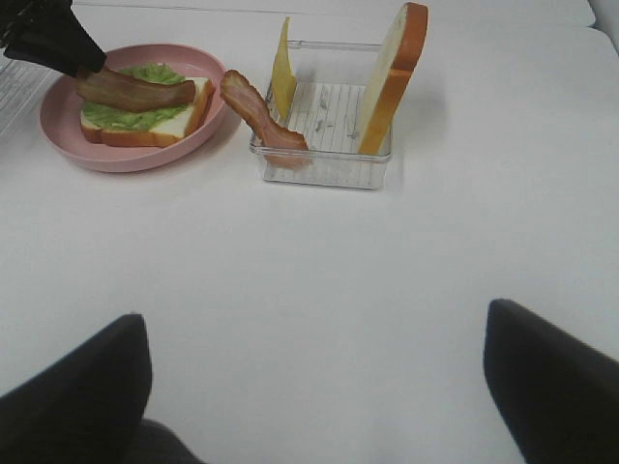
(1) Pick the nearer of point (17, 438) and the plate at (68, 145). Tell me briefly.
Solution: Depth-wise, of point (17, 438) and the plate at (68, 145), the nearer is point (17, 438).
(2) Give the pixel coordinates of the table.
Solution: (319, 251)
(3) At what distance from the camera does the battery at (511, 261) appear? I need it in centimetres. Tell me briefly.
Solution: I don't see any battery in this image.
